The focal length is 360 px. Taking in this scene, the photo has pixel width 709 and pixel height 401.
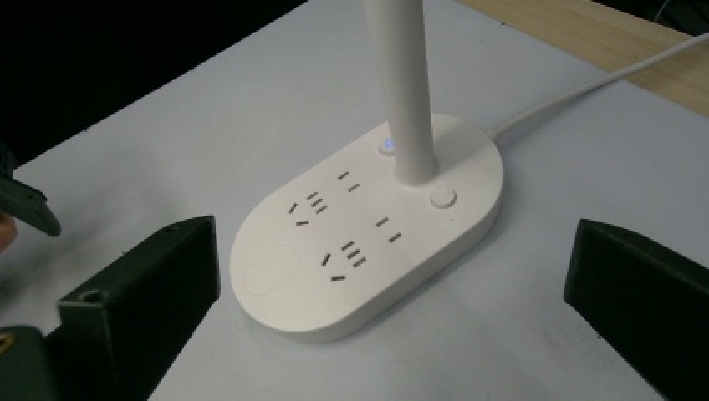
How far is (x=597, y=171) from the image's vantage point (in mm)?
229

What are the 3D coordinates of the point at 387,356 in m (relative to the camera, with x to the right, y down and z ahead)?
(0.018, 0.086, 0.199)

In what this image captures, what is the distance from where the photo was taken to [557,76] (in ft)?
0.913

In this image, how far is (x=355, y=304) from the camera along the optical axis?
0.617 ft

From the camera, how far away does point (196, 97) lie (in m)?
0.377

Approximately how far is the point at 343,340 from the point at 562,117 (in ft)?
0.701

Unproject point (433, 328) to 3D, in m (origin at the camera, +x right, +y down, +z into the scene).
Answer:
(0.044, 0.071, 0.202)

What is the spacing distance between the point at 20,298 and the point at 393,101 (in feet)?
1.080

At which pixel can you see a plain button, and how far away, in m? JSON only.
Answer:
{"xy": [443, 197], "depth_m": 0.207}

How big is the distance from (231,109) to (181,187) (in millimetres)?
93

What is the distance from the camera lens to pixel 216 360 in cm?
22.1

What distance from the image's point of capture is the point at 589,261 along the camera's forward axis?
0.085m

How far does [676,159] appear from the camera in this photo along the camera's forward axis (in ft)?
0.725

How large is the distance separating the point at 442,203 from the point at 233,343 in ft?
0.503

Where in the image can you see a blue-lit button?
(387,146)

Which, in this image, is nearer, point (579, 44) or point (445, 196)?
point (445, 196)

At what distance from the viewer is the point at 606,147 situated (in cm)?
23.6

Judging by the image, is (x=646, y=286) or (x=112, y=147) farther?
(x=112, y=147)

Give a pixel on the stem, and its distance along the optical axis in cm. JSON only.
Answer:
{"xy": [405, 82], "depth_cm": 15.7}
